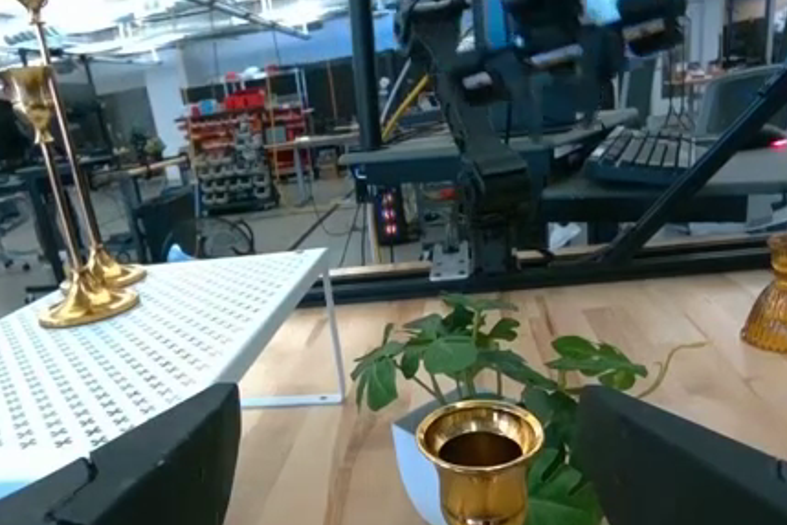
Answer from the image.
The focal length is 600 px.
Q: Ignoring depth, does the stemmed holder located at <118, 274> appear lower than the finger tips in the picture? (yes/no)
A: No.
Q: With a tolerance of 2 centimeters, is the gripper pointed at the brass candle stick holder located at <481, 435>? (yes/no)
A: no
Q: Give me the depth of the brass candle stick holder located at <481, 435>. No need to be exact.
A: Roughly 16 centimeters.
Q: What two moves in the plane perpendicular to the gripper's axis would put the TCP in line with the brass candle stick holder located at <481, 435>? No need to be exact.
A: You'd move 2 centimeters to the right and 3 centimeters down.
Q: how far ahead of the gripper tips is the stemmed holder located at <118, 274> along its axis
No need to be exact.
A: 35 centimeters along the approach axis.
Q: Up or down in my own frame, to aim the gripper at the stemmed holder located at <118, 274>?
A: In the gripper's frame, pointing straight at the stemmed holder located at <118, 274> requires the gripper to move down.
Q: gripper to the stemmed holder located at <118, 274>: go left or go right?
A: Pretty sure it's left.
